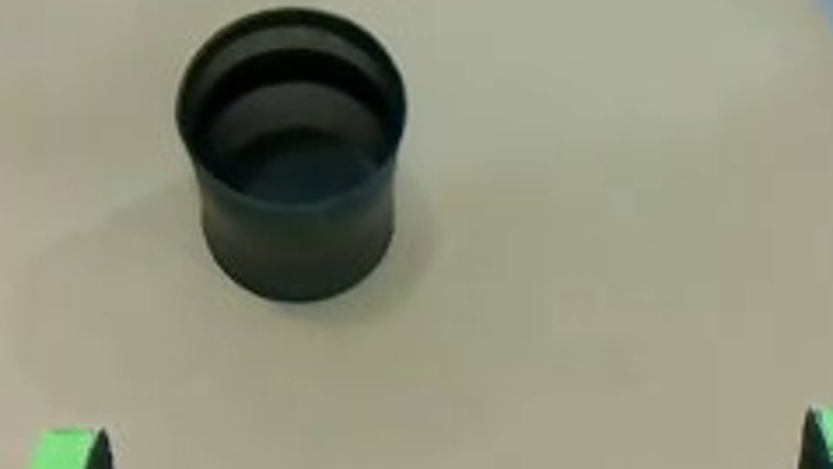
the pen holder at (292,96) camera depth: 0.512 m.
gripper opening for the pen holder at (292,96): 0.083 m.
